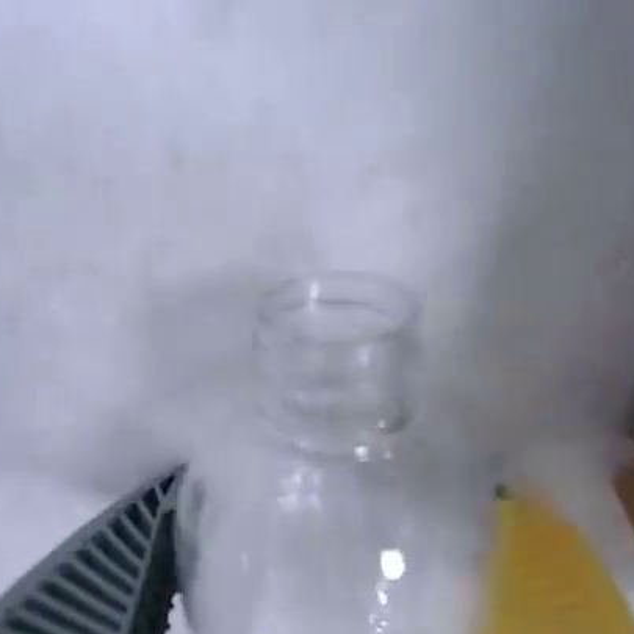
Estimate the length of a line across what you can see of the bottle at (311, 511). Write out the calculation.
Physical span ≈ 3.6 cm
Edge pixels: (177, 511), (415, 511)
Span in pixels = 415 − 177 = 238 px
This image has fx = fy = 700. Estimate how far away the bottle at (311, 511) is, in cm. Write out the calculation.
Distance = focal length × physical span ÷ span in pixels = 700 × 3.6 ÷ 238 = 10.6 cm
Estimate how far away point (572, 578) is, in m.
0.094
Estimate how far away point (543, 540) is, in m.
0.102
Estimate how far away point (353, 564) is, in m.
0.105
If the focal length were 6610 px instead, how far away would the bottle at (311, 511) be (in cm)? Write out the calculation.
Distance = focal length × physical span ÷ span in pixels = 6610 × 3.6 ÷ 238 = 100.0 cm
